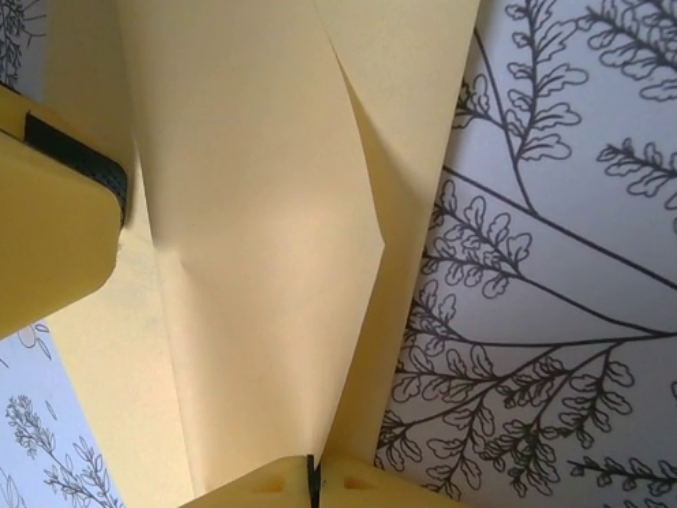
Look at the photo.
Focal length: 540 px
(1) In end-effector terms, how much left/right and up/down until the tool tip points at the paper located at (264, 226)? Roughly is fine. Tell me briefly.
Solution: Move 0.01 meters left and 0.04 meters up.
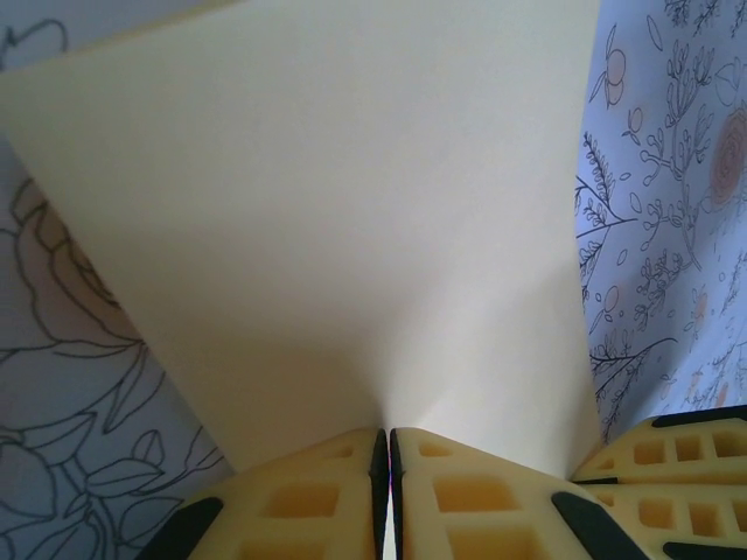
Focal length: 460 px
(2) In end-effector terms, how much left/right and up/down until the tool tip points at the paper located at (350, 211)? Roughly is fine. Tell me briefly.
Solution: Move 0.01 meters left and 0.05 meters up.
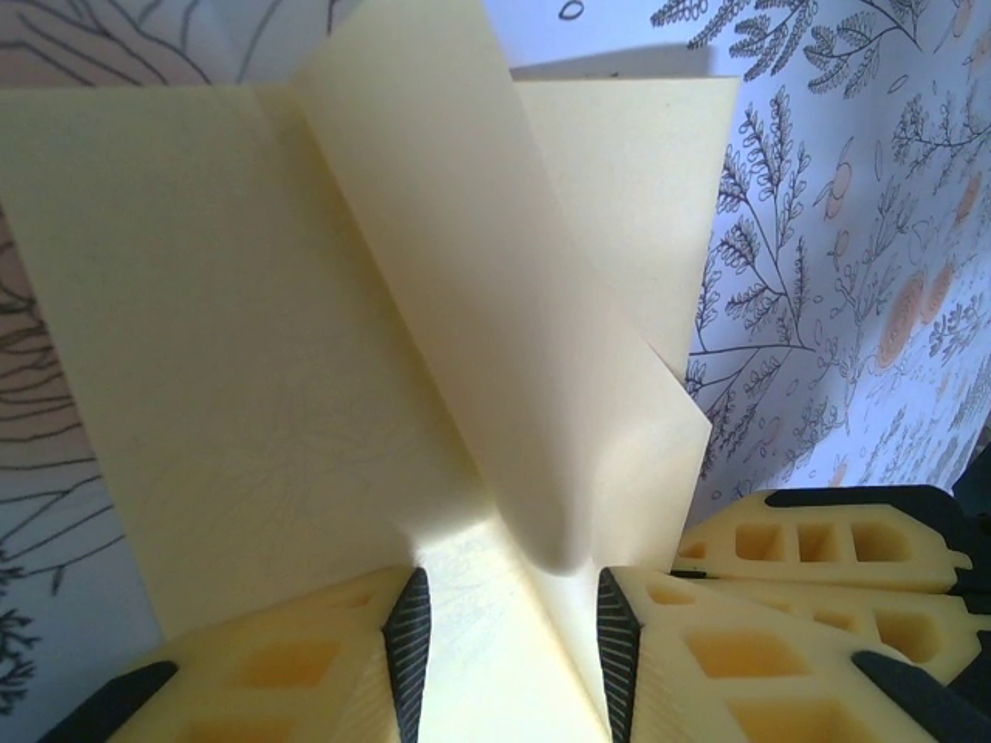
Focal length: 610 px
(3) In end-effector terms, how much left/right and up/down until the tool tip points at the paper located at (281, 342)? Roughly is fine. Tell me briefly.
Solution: Move 0.03 meters left and 0.05 meters up.
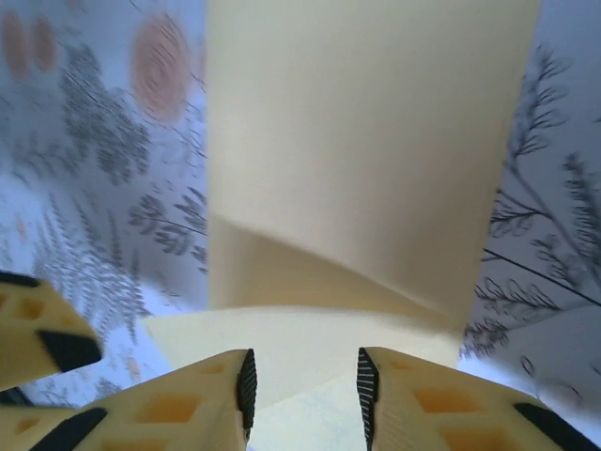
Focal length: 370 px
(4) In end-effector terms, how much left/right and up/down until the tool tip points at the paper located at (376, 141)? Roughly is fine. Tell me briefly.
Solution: Move 0.02 meters right and 0.05 meters up.
